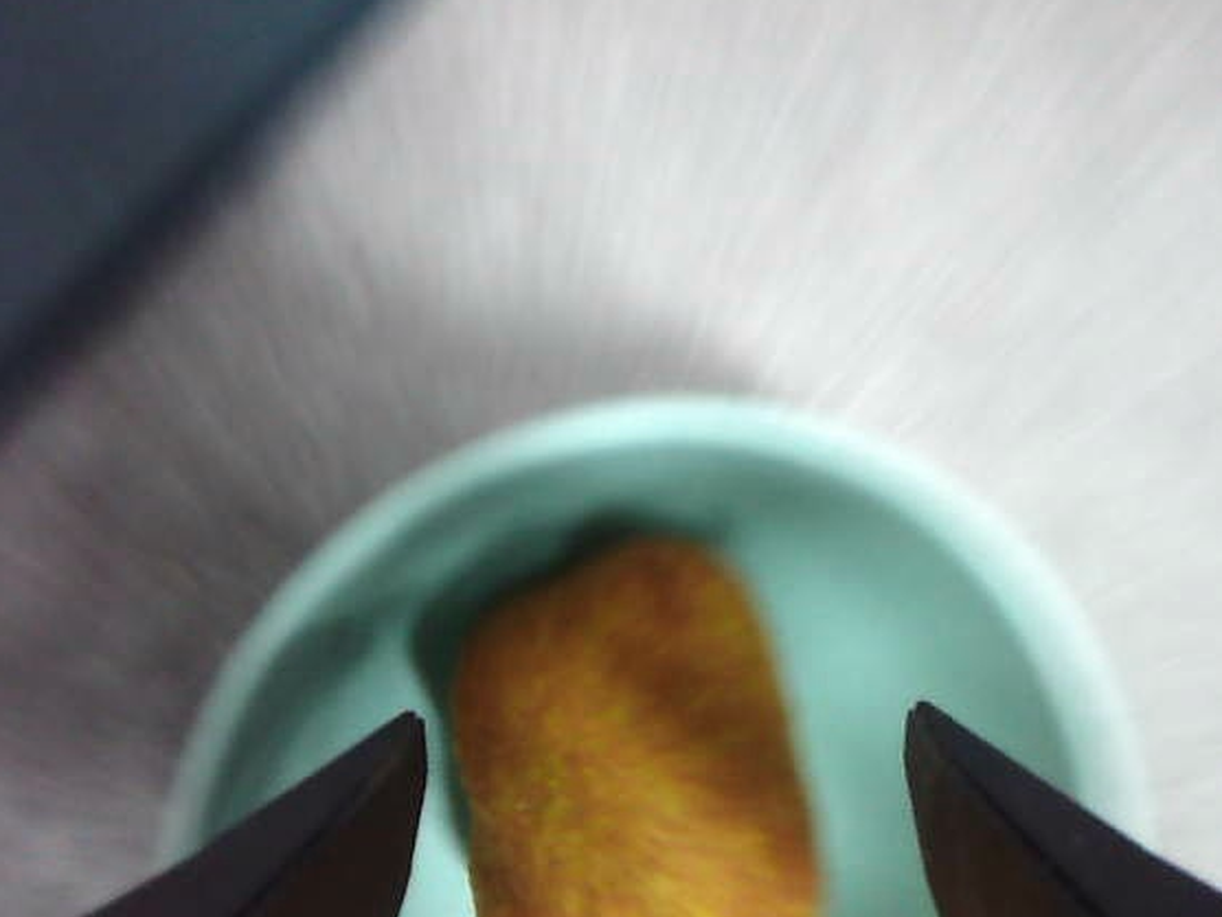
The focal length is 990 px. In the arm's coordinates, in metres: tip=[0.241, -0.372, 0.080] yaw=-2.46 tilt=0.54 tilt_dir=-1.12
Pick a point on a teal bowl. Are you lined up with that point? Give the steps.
Teal bowl: at (900, 595)
Going straight down, the gripper lands at: (669, 732)
Gap right in the image: about 0.035 m
Gap up in the image: about 0.019 m
Image right, in the arm's axes = (cos(yaw), sin(yaw)) = (cos(-2.46), sin(-2.46)) = (-0.777, -0.630)
Image up, in the arm's axes = (-sin(yaw), cos(yaw)) = (0.630, -0.777)
Move = gap right * image right + gap up * image up = 0.035 * (-0.777, -0.630) + 0.019 * (0.630, -0.777) = (-0.015, -0.037) m
Target = tip + move = (0.241, -0.372) + (-0.015, -0.037) = (0.226, -0.409) m
Length of the move = sqrt((-0.015)^2 + (-0.037)^2) = 0.040 m
Lined up (within 0.02 m)? 0.040 >= 0.02, so no
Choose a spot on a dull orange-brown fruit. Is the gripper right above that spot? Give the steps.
Dull orange-brown fruit: at (646, 878)
Going straight down, the gripper lands at: (669, 732)
Gap right in the image: about -0.003 m
Gap up in the image: about -0.018 m
Image right, in the arm's axes = (cos(yaw), sin(yaw)) = (cos(-2.46), sin(-2.46)) = (-0.777, -0.630)
Image up, in the arm's axes = (-sin(yaw), cos(yaw)) = (0.630, -0.777)
Move = gap right * image right + gap up * image up = -0.003 * (-0.777, -0.630) + (-0.018) * (0.630, -0.777) = (-0.009, 0.016) m
Target = tip + move = (0.241, -0.372) + (-0.009, 0.016) = (0.232, -0.356) m
Length of the move = sqrt((-0.009)^2 + 0.016^2) = 0.018 m
Lined up (within 0.02 m)? 0.018 < 0.02, so yes
